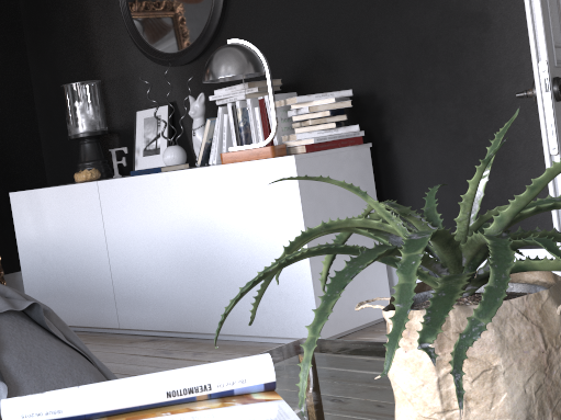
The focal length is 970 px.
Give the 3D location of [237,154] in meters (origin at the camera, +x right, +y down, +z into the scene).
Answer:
(-0.21, -0.27, 4.64)

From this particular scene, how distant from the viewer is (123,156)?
6.21 metres

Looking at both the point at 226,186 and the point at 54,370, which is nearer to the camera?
the point at 54,370

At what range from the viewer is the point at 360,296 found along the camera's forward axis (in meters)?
4.65

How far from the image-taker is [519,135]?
4359mm

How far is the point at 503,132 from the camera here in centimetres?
115

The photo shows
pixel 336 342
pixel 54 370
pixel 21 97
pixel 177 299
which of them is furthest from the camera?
pixel 21 97

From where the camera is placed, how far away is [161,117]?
19.2 ft

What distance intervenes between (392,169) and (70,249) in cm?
199

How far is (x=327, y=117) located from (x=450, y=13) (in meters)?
0.72

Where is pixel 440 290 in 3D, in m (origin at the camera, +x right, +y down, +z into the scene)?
(0.17, 0.08, 1.04)

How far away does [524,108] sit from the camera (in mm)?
4326

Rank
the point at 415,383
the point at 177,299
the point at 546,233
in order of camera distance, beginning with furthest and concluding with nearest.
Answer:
the point at 177,299, the point at 546,233, the point at 415,383

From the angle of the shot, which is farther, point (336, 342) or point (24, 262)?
point (24, 262)

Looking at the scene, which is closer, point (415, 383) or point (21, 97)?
point (415, 383)

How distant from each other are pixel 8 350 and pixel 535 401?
260 cm

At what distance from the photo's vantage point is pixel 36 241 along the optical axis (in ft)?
19.2

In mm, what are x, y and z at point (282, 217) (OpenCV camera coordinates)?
(8, 35, 4465)

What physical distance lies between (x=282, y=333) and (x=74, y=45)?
9.28 feet

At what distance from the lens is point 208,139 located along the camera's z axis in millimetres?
5144

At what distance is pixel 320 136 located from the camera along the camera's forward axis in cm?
464

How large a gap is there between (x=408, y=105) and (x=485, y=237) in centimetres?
376

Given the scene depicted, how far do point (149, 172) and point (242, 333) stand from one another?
990 mm
